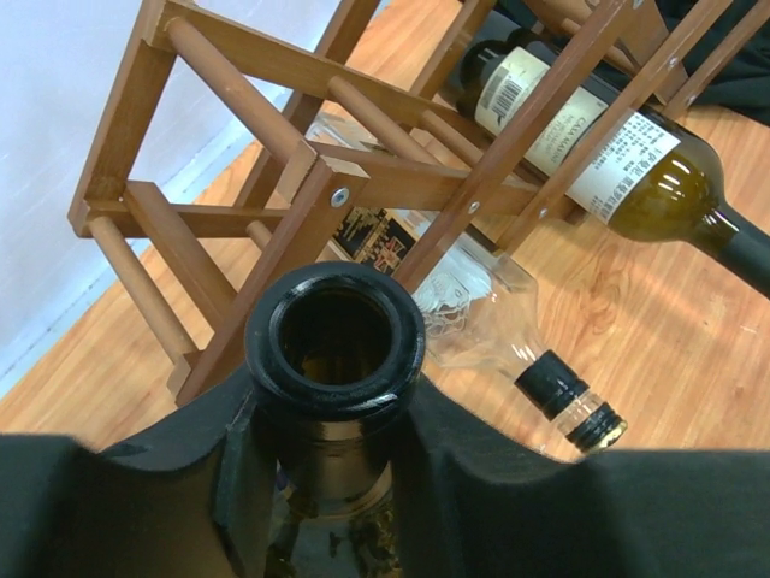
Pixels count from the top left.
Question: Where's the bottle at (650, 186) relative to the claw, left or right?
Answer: Right.

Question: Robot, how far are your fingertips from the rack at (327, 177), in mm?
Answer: Roughly 57 mm.

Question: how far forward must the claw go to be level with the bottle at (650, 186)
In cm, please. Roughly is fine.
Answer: Roughly 17 cm.

